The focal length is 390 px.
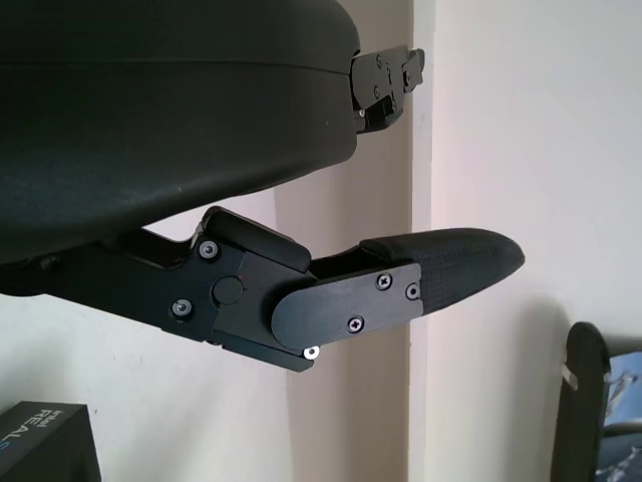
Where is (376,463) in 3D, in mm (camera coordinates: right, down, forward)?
(81, 328, 569)

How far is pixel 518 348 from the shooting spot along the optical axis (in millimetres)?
480

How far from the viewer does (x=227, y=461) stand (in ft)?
1.32

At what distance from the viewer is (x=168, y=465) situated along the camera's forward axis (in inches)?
12.18

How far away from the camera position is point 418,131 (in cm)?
41.5

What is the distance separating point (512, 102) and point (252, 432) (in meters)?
0.47

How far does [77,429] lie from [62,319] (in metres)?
0.06

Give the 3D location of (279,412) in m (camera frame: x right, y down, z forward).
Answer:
(-0.060, 0.252, 0.568)

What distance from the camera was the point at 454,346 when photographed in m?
0.50

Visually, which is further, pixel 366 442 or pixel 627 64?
pixel 366 442

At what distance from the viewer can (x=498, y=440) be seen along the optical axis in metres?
0.52

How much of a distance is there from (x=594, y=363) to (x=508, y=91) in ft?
1.00

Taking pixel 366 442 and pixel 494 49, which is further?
pixel 366 442

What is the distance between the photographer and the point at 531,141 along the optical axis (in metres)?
0.42

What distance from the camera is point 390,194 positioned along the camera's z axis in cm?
44.3

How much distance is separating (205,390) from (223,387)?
0.04 meters

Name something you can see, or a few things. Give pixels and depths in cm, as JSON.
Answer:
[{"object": "box", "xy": [40, 441], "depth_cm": 16.1}]
